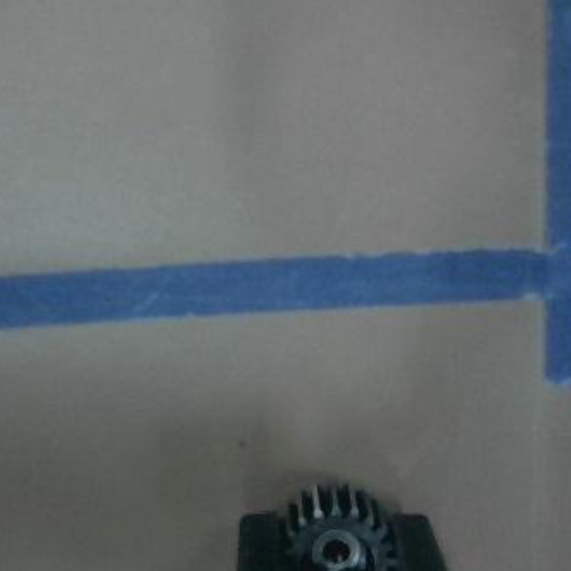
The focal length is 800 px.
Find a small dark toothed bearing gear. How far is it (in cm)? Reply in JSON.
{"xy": [342, 559], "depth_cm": 14.3}
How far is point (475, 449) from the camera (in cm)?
15.5
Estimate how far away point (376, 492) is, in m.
0.157
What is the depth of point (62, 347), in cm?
15.1
